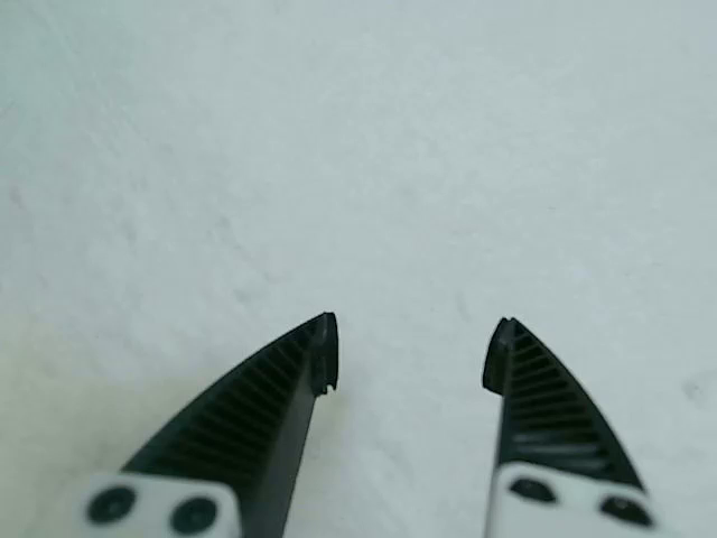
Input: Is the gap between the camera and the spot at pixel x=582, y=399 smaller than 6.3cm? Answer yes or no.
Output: no
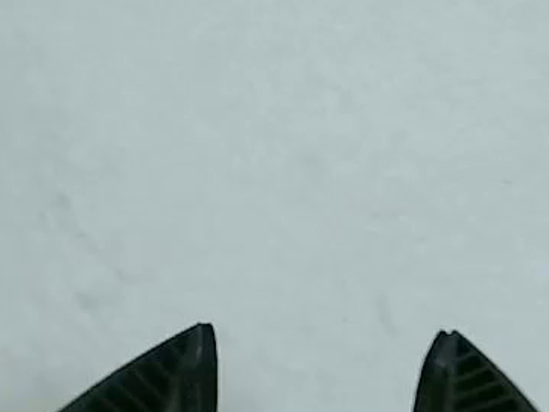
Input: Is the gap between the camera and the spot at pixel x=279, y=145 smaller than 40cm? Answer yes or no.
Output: yes
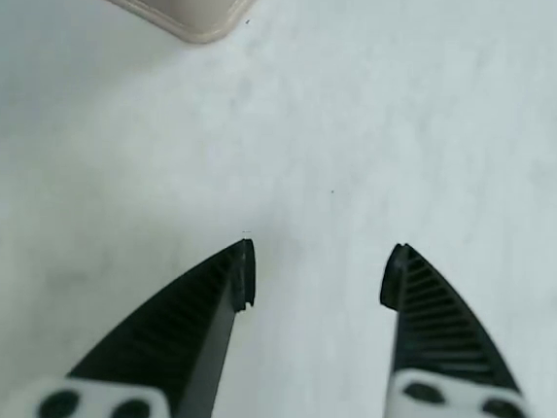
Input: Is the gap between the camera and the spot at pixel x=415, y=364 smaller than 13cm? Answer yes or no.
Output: yes
